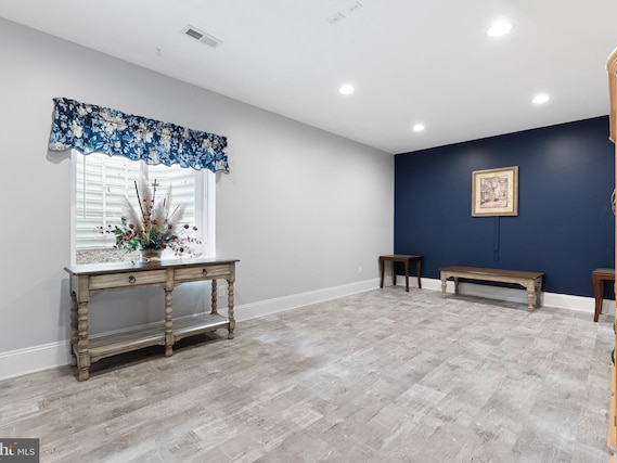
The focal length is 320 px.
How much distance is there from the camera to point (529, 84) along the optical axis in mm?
3310

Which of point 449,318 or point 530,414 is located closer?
point 530,414

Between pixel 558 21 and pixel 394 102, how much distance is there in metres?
1.75

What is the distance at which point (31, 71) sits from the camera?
2.51 metres

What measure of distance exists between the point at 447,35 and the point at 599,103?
2.68 m

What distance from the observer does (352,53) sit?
2.81 m

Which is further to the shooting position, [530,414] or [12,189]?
[12,189]

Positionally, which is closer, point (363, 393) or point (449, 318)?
point (363, 393)

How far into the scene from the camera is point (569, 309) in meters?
4.37

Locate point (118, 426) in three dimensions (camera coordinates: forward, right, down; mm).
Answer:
(1792, -1074, 1105)

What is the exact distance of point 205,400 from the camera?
2064mm

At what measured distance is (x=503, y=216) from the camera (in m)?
5.06

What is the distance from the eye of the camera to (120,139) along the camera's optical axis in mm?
2892

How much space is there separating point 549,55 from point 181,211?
12.1 ft

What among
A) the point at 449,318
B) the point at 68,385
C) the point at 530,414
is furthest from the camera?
the point at 449,318

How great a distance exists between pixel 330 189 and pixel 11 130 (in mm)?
3723

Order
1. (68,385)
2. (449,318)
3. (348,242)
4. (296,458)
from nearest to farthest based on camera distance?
(296,458) → (68,385) → (449,318) → (348,242)

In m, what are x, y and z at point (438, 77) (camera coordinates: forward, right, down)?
(3.23, 1.34, -1.58)

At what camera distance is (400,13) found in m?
2.29

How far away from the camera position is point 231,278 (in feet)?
10.6

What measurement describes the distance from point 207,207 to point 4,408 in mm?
2293

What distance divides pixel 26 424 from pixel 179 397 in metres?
0.81

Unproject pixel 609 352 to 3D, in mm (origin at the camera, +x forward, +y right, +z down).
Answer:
(2818, 2719, 1096)
